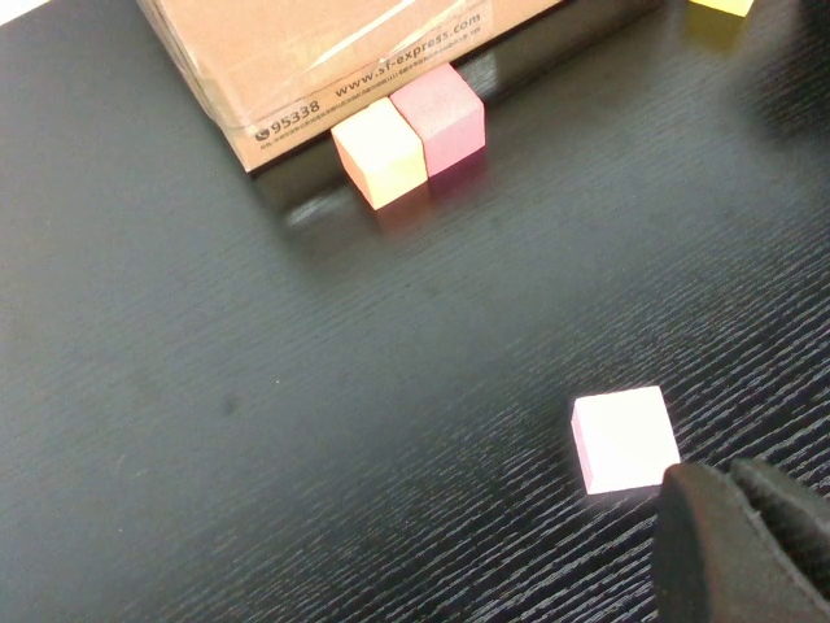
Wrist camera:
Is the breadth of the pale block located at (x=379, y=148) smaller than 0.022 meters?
No.

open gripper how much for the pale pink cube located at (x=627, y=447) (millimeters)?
~40 millimeters.

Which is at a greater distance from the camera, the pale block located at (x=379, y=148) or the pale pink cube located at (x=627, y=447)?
The pale block.

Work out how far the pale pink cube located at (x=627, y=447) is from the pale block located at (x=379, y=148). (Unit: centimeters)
~19.6 centimeters.

